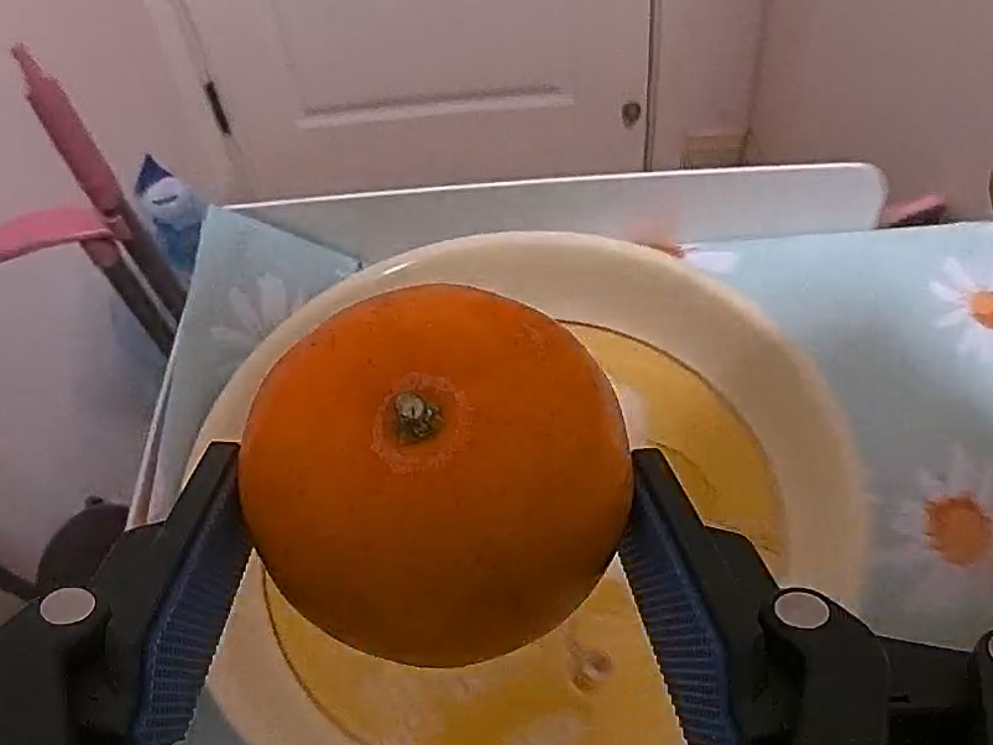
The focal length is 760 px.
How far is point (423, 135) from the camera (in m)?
1.35
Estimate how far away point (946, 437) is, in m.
0.22
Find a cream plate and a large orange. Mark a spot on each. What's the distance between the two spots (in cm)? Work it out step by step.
Cream plate: pixel (618, 286), depth ≈ 25.9 cm
Large orange: pixel (433, 465), depth ≈ 8.4 cm
Gap in the image plane ≈ 6.5 cm
Depth gap = 25.9 - 8.4 = 17.5 cm
Distance = sqrt(gap in the image plane^2 + depth gap^2) = sqrt(6.5^2 + 17.5^2) = 18.7 cm
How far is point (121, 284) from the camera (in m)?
0.47
